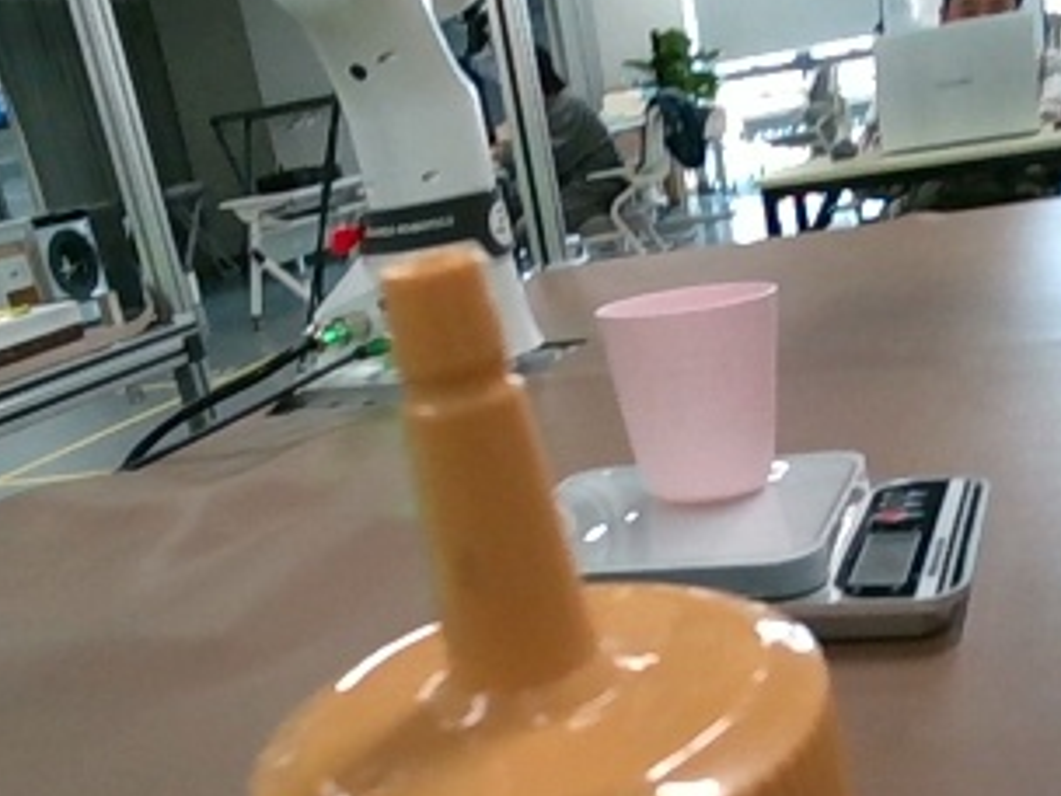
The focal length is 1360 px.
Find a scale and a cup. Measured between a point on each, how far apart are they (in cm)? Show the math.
Scale: pixel (860, 560), depth ~ 53.5 cm
Cup: pixel (689, 350), depth ~ 54.3 cm
Gap in the image plane ~ 10.8 cm
Depth gap = 54.3 - 53.5 = 0.8 cm
Straight-line distance = sqrt(gap in the image plane**2 + depth gap**2) = sqrt(10.8**2 + 0.8**2) = 10.8 cm
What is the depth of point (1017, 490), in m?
0.644
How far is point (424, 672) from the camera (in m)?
0.125
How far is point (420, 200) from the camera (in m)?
1.107
